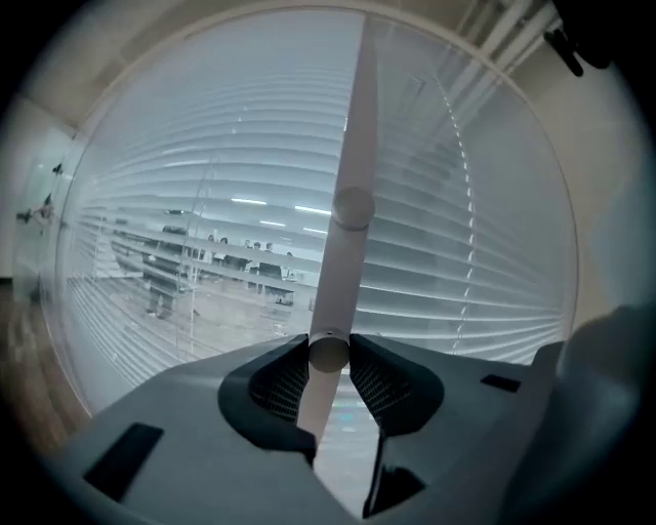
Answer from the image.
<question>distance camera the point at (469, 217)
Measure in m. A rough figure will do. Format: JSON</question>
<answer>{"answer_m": 0.15}</answer>
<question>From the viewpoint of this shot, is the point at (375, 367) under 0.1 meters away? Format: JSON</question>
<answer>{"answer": true}</answer>
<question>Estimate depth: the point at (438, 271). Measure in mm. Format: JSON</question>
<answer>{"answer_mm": 147}</answer>
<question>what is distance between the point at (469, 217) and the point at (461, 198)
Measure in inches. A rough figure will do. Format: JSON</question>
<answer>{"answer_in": 1}</answer>
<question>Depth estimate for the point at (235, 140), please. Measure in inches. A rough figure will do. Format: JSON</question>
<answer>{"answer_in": 5}</answer>
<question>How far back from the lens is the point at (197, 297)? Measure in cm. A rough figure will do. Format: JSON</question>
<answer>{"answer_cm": 13}</answer>
